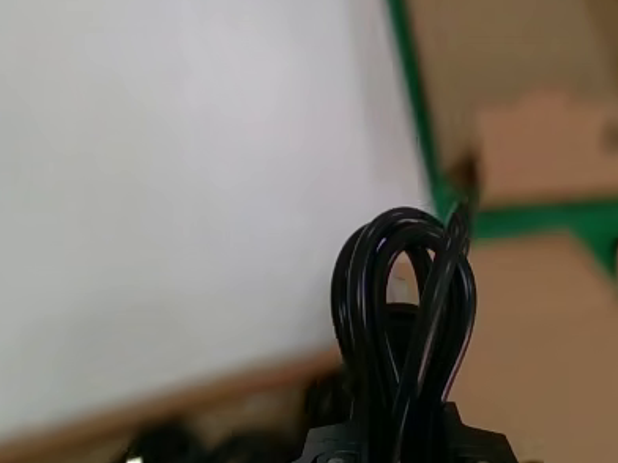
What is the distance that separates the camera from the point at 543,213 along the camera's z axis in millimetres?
383

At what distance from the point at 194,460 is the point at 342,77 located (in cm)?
24.6

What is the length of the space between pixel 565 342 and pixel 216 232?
0.21 m

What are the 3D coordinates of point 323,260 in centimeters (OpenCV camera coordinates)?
(1.0, 1.7, 36.5)

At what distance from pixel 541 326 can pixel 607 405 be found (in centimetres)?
5.6

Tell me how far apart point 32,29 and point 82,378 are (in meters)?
0.23

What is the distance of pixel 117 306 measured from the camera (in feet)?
1.16

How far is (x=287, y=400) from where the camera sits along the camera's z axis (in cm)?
32.9

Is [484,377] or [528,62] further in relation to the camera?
[528,62]

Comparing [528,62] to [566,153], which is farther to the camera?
[528,62]

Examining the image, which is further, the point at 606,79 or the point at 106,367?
the point at 606,79

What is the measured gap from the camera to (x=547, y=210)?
38.4cm

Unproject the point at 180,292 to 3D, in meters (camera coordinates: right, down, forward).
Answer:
(-0.071, 0.033, 0.356)

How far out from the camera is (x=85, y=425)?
275 millimetres

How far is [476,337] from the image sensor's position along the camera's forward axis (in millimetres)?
342

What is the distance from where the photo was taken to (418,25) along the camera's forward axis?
0.38 m

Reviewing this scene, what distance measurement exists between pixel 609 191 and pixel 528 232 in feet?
0.19

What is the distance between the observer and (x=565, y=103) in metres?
0.34

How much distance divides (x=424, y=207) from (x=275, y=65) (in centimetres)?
13.7

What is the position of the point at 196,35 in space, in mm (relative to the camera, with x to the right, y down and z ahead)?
(-74, -131, 412)

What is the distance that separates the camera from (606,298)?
36.0 centimetres
